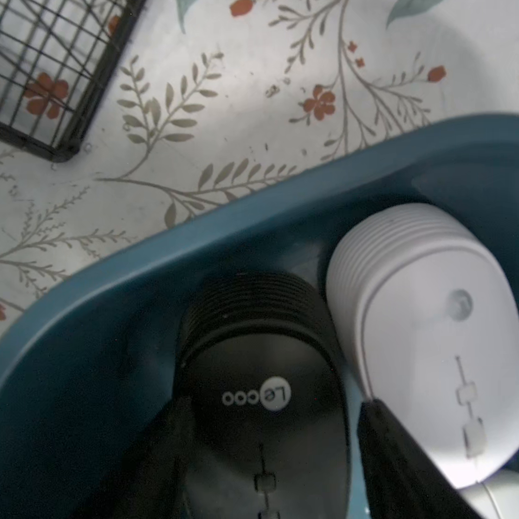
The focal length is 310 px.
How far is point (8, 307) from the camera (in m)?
0.123
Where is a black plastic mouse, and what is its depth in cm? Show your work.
Position in the image: (260, 356)
Edges: (192, 402), (344, 394)
Span in the image = √((344 − 192)² + (402 − 394)²) = 152 px
Actual span ≈ 4.2 cm
Distance = focal length × actual span ÷ span in the image = 310 × 4.2 ÷ 152 = 8.6 cm
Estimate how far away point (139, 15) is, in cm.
12.3
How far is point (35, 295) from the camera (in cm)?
12.3
